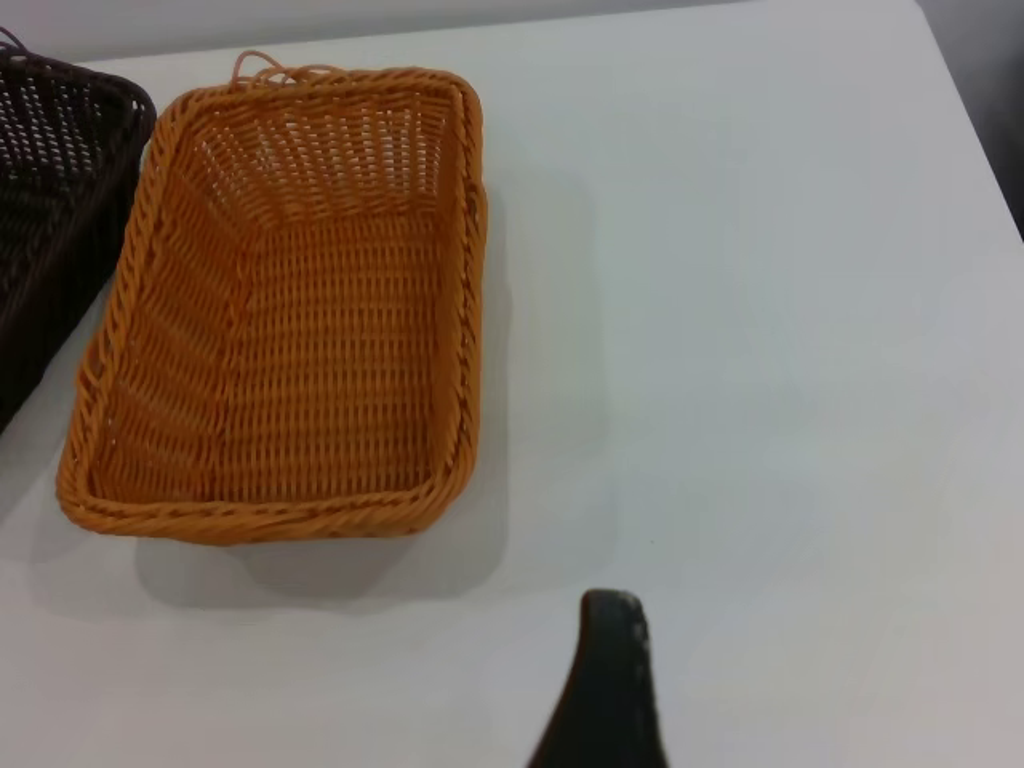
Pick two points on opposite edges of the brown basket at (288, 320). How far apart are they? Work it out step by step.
Actual size ≈ 20.2 cm
Edges: (114, 286), (480, 323)
Size in pixels = √((480 - 114)² + (323 - 286)²) = 368 px
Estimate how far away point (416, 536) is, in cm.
51.9
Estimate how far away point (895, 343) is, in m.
0.56
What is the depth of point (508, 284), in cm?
60.9
